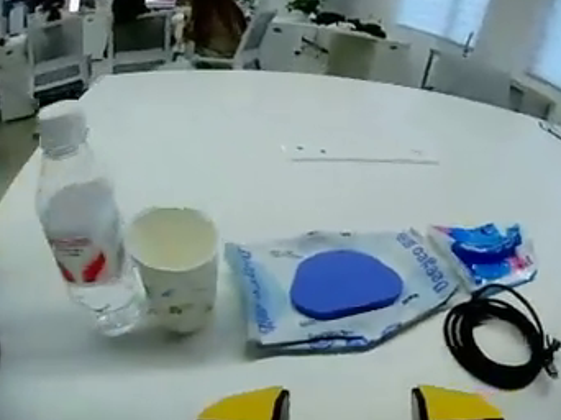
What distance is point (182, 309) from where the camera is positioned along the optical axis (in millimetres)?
237

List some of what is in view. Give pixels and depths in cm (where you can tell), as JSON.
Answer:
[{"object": "clear water bottle", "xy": [79, 228]}, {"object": "white table", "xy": [309, 110], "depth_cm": 73.2}, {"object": "blue disc", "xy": [338, 287], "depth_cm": 29.9}, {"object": "coiled black cable", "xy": [497, 337]}, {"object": "thin strip", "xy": [358, 155], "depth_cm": 56.8}, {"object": "small blue packet", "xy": [486, 250], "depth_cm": 34.1}]

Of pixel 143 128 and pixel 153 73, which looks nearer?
pixel 143 128

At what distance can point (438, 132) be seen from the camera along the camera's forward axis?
0.749 m

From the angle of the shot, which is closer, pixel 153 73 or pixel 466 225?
pixel 466 225

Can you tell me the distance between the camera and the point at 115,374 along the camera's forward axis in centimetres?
21.9

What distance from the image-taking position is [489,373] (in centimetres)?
22.7

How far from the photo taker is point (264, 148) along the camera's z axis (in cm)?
54.9

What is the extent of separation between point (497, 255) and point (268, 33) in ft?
9.879

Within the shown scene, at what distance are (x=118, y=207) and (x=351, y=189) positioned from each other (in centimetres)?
30.4

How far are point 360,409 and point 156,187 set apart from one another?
0.348m

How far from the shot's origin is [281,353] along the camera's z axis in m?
0.252

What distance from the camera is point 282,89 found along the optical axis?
86.7 centimetres

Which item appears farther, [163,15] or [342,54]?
[342,54]

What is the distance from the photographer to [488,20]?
2475 millimetres

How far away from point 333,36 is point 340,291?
3.398 m

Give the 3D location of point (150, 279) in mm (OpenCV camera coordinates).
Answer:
(-89, 44, 219)

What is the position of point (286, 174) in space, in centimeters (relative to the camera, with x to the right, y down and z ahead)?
(0.7, -4.9, 48.2)
